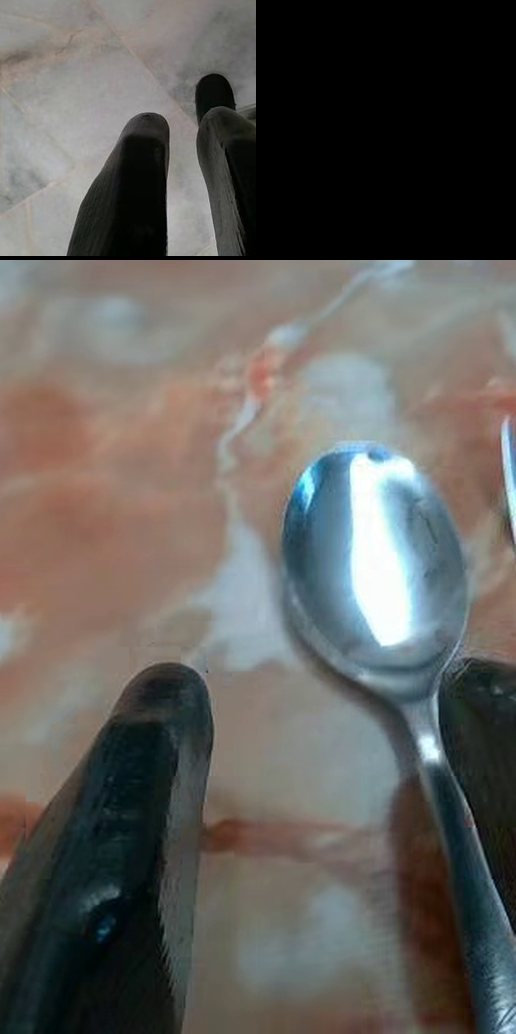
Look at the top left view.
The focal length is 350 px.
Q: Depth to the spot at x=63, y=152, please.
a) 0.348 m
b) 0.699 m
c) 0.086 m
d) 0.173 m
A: b
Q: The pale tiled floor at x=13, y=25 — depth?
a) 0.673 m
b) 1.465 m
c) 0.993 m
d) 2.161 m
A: a
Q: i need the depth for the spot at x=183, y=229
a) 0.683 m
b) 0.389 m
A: a
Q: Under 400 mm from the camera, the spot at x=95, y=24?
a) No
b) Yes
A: a
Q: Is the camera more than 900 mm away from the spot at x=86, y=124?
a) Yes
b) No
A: b
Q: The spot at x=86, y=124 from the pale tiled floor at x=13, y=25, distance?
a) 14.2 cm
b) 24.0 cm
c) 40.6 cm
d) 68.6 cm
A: b
